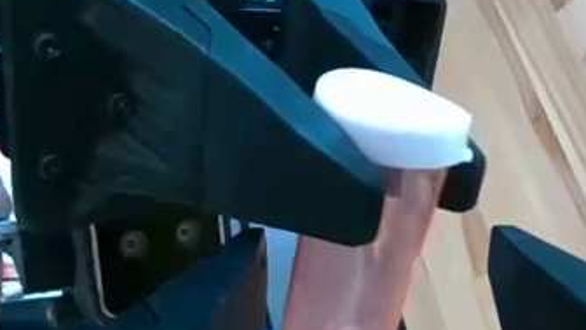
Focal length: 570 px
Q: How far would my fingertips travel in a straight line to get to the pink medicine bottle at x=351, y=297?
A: 12 mm.
